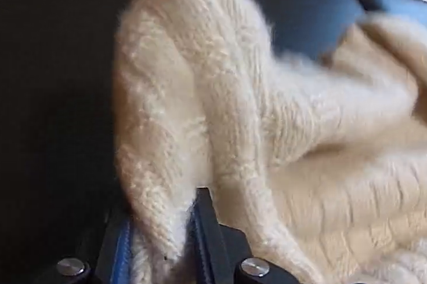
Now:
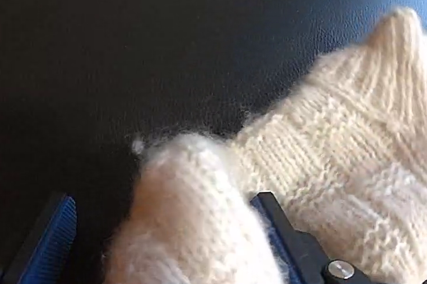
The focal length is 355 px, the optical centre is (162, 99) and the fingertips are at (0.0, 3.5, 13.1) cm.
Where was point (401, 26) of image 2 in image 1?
[293, 61]
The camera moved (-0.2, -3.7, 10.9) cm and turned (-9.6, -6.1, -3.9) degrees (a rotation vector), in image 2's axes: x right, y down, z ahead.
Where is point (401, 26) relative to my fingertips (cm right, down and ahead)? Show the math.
In image 1: (293, 61)
Lens distortion: too large to triangulate
Estimated depth ≈ 14.5 cm
Right of the camera ≈ 12.0 cm
Down from the camera ≈ -3.7 cm
Offset = (right, down, depth) - fingertips = (12.0, -3.7, 14.5) - (0.0, 3.5, 13.1) = (12.0, -7.2, 1.4) cm
Between the fingers? no
